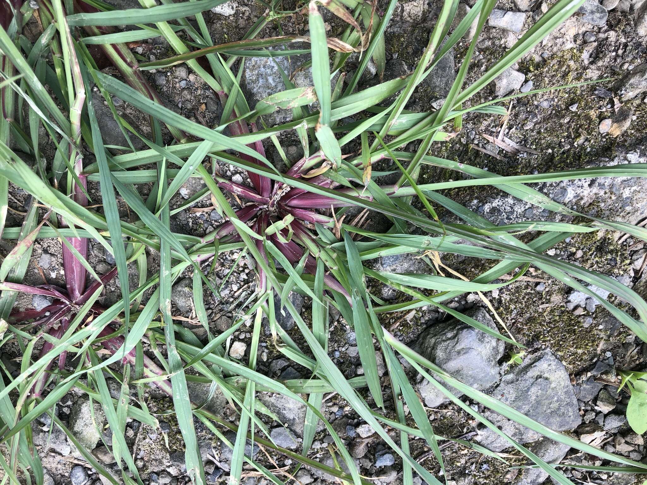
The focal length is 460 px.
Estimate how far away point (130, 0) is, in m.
0.193
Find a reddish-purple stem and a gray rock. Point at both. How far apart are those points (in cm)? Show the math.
Reddish-purple stem: at (79, 246), depth: about 19.4 cm
Gray rock: at (534, 400), depth: about 20.8 cm
Difference across the image: about 20.9 cm
Depth difference = 20.8 - 19.4 = 1.4 cm
Total distance = sqrt(difference across the image^2 + depth difference^2) = sqrt(20.9^2 + 1.4^2) = 20.9 cm
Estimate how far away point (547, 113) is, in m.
0.199
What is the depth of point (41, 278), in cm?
20.2
